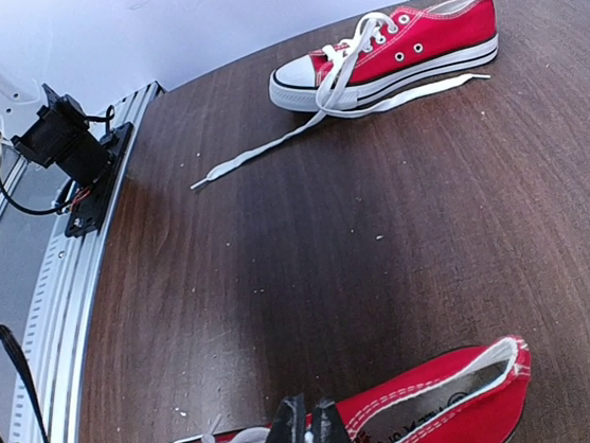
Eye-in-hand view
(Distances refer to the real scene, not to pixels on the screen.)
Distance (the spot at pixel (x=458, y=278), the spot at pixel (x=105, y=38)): 62.5 cm
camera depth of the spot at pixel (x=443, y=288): 21.4 cm
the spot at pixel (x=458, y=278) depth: 21.4 cm
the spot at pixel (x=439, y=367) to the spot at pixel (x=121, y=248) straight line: 33.0 cm
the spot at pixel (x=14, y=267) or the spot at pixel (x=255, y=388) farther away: The spot at pixel (x=14, y=267)
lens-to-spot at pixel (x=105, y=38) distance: 50.3 cm
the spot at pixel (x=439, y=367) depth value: 13.9 cm
